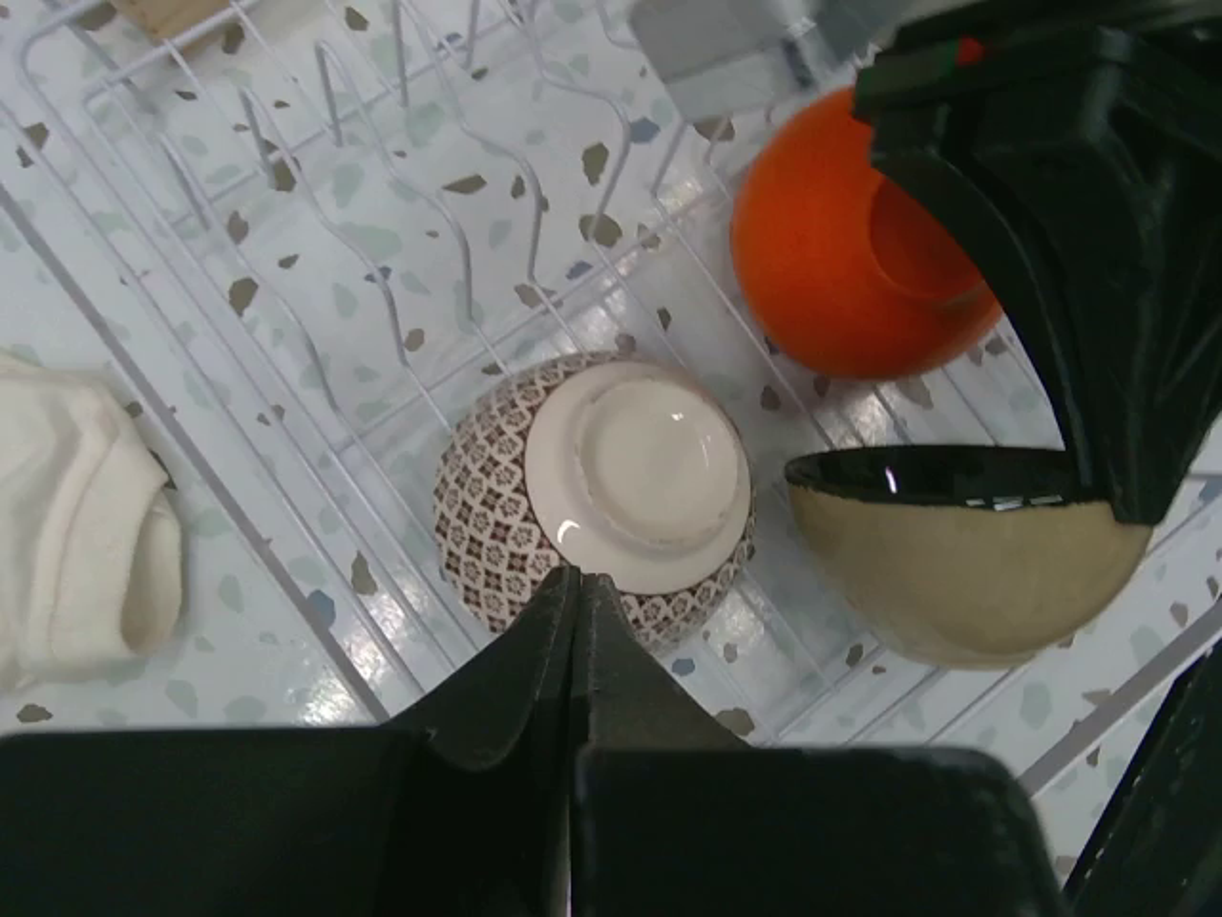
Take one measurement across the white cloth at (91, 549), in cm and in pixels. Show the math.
True size ≈ 10.9 cm
Opposite edges: (91, 379), (91, 675)
Apparent size = 675 - 379 = 296 px
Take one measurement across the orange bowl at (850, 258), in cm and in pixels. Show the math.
True size ≈ 10.0 cm
Opposite edges: (765, 148), (920, 371)
Apparent size = sqrt((920 - 765)^2 + (371 - 148)^2) = 272 px
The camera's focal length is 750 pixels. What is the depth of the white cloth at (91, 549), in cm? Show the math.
Depth = focal length * true size / apparent size = 750 * 10.9 / 296 = 27.6 cm
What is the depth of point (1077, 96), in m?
0.125
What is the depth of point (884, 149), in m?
0.158
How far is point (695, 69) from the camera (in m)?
0.133
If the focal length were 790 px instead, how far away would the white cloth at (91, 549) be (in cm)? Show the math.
Depth = focal length * true size / apparent size = 790 * 10.9 / 296 = 29.1 cm
